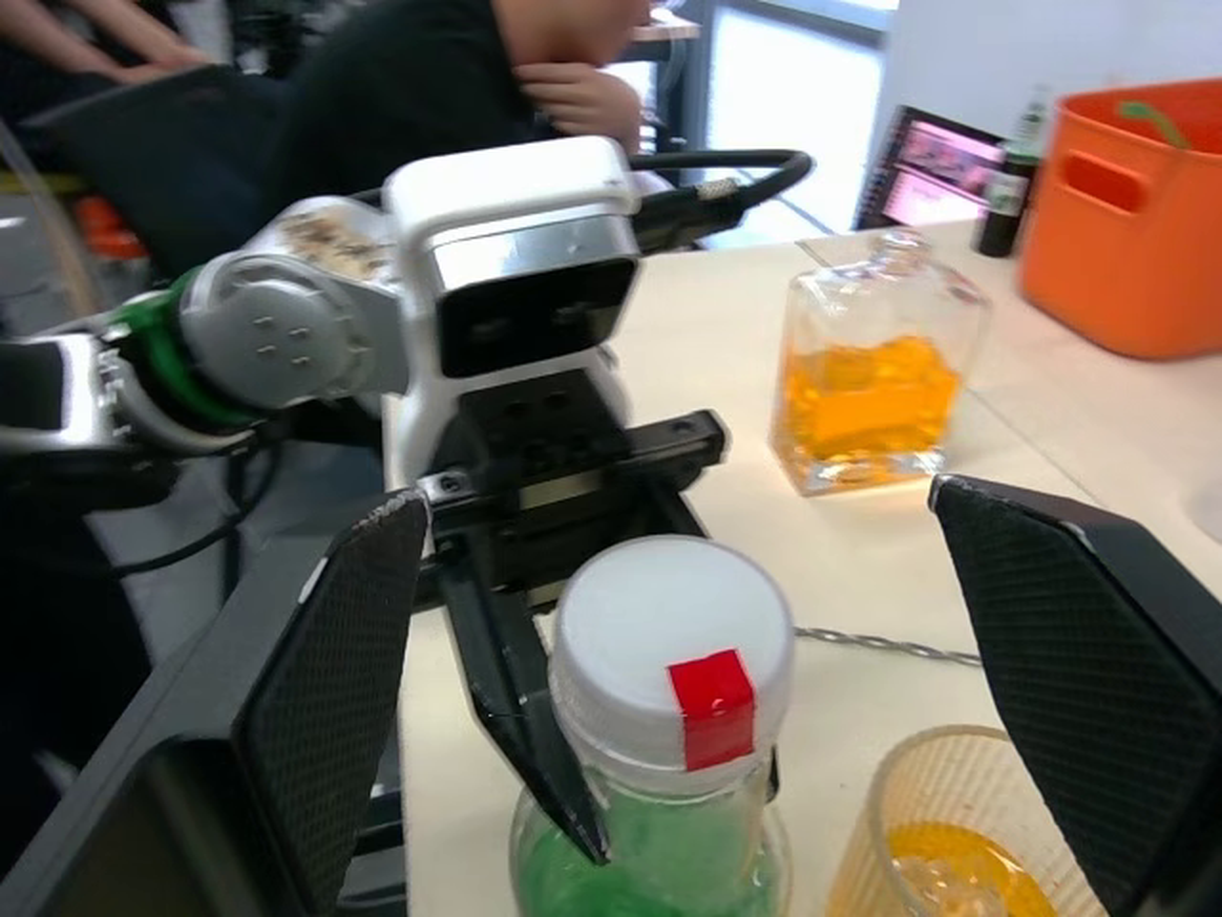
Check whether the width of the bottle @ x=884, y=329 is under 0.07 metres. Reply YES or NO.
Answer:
NO
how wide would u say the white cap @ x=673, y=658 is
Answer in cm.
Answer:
3.3 centimetres
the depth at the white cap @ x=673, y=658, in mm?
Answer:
102 millimetres
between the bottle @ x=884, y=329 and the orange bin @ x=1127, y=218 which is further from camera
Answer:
The orange bin
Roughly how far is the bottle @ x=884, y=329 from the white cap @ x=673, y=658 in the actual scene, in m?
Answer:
0.326 metres
